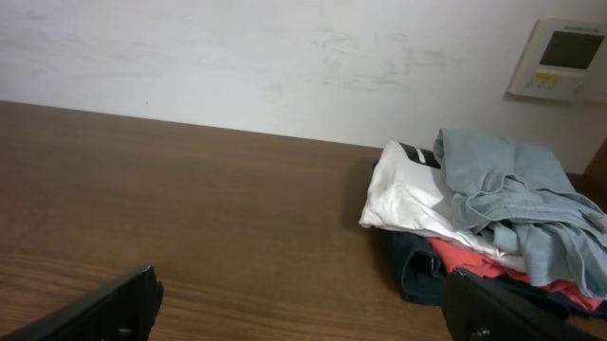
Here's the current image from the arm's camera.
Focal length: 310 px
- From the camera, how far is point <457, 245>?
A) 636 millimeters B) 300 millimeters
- B
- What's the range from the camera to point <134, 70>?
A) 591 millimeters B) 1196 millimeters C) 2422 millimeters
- A
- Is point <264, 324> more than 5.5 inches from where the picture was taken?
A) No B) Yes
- B
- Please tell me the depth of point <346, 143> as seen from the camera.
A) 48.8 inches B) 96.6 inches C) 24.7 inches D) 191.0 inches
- C
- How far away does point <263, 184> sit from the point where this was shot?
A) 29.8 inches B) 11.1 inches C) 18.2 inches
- C
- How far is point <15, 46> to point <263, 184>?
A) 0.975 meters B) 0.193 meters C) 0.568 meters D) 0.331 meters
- C
